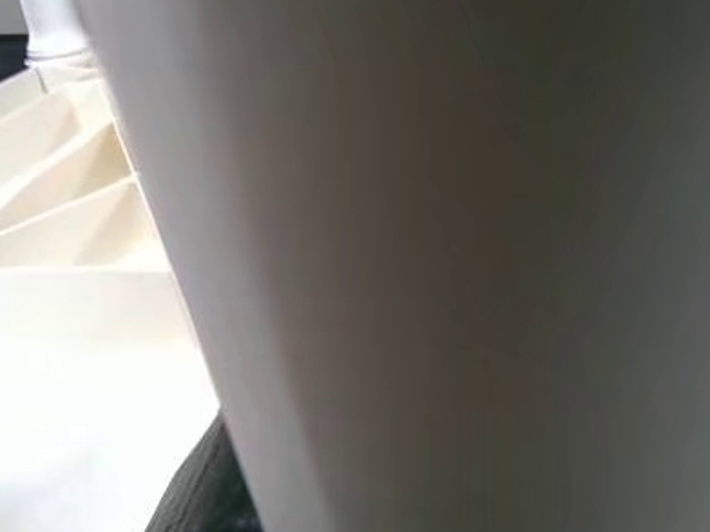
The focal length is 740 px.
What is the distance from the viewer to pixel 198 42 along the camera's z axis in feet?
0.15

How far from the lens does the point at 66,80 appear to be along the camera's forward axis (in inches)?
19.75

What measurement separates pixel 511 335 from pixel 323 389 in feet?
0.05

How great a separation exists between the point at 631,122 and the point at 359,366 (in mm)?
24

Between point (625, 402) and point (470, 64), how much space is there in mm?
26

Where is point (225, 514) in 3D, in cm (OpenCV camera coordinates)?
(-1.1, 2.1, 6.4)

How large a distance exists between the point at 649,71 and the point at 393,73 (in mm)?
14

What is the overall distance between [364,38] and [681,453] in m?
0.04

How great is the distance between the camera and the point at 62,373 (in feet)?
0.89

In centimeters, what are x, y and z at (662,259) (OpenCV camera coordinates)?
(1.9, 0.0, 4.4)

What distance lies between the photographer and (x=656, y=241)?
4.4cm

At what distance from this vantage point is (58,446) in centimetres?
24.0

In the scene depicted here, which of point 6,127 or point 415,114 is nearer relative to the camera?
point 415,114

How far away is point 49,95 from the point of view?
0.49 metres

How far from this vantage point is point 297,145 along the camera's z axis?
0.146 feet

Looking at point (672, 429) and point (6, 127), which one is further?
point (6, 127)

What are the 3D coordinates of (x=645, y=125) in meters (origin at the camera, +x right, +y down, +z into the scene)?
(0.017, -0.008, 0.040)

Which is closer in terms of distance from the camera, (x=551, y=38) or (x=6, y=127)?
(x=551, y=38)

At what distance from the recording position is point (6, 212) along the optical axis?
35.3cm

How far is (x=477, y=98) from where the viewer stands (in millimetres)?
41
